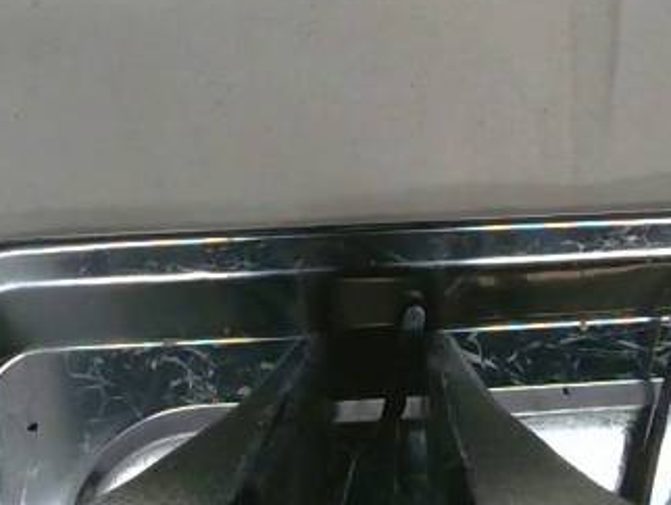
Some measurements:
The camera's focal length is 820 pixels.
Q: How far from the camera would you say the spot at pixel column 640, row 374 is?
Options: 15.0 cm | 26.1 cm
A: 15.0 cm
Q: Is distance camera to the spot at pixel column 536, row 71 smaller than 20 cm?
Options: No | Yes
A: Yes
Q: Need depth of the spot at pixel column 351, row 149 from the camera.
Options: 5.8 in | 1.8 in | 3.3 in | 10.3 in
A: 5.8 in
